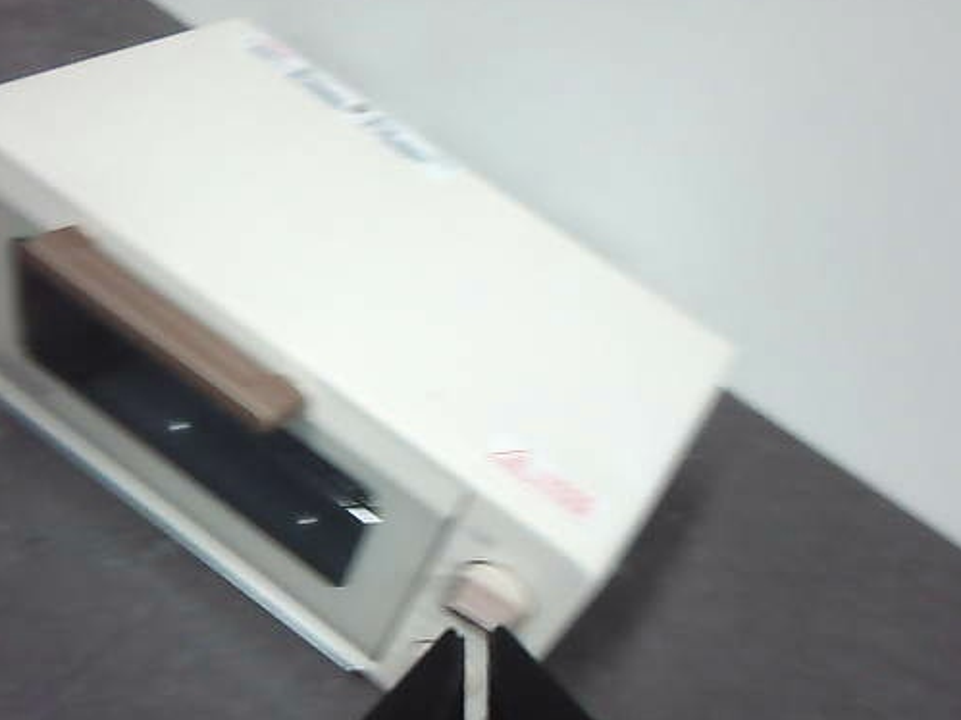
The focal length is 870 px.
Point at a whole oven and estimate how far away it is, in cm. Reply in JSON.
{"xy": [324, 314], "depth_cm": 38.5}
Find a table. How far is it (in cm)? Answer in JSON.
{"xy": [35, 701], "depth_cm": 43.5}
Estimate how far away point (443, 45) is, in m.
0.777
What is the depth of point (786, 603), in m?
0.668
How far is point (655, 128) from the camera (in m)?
0.724
